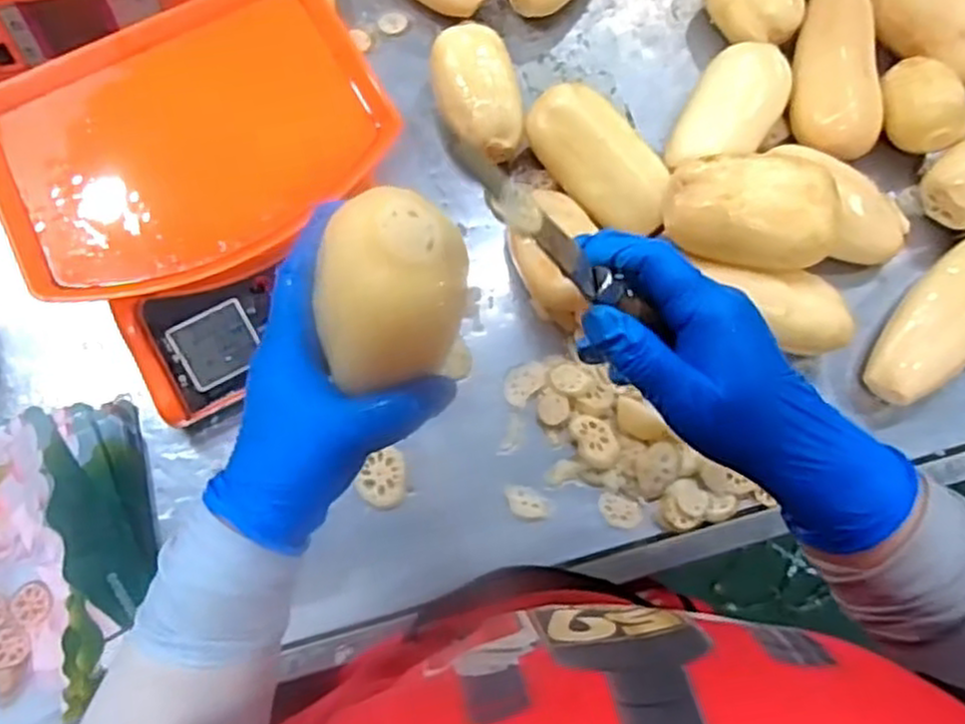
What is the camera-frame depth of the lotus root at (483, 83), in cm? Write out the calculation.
Edge pixels: (464, 22), (500, 163)
Actual size across the view ≈ 12.9 cm
Size in pixels = √((500 - 464)² + (163 - 22)²) = 146 px
Focal length ≈ 760 px
Distance = focal length · actual size / size in pixels = 760 · 12.9 / 146 = 67.2 cm
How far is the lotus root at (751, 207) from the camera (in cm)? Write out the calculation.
Edge pixels: (663, 213), (839, 213)
Actual size across the view ≈ 13.4 cm
Size in pixels = 839 - 663 = 176 px
Distance = focal length · actual size / size in pixels = 760 · 13.4 / 176 = 57.9 cm
